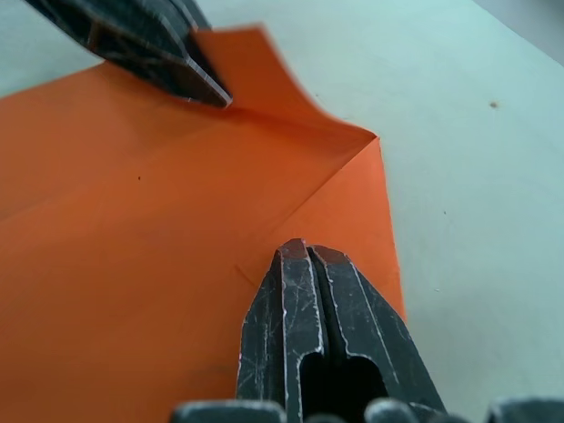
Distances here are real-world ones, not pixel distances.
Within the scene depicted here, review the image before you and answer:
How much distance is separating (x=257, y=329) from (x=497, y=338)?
77 millimetres

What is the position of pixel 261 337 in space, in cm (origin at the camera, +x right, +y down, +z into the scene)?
(-0.4, 2.2, 6.3)

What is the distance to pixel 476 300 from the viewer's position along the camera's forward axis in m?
0.107

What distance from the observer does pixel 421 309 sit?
10.4 centimetres

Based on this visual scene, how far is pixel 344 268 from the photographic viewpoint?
78 millimetres

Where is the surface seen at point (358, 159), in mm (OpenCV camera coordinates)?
(27, -19, 126)

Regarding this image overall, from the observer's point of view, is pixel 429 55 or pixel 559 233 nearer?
pixel 559 233

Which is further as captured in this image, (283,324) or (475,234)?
(475,234)

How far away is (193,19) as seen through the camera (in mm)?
110

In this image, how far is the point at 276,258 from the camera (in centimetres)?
8.8

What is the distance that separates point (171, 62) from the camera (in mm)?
111

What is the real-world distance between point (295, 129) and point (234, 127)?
2.2 cm

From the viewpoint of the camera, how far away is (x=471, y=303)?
0.106 metres

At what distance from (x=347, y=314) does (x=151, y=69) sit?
0.101m

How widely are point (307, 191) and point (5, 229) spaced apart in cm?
9.1

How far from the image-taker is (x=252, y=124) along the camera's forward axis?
12.8 centimetres

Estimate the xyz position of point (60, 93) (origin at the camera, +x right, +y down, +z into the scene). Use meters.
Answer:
(-0.083, -0.044, 0.131)

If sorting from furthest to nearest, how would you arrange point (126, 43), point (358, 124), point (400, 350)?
point (358, 124)
point (126, 43)
point (400, 350)

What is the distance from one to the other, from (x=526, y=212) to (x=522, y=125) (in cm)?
4.8

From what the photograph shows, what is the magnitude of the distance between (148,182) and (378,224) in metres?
0.075

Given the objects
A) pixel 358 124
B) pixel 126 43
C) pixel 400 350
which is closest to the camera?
pixel 400 350

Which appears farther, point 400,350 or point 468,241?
point 468,241

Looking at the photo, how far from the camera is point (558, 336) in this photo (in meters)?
0.104
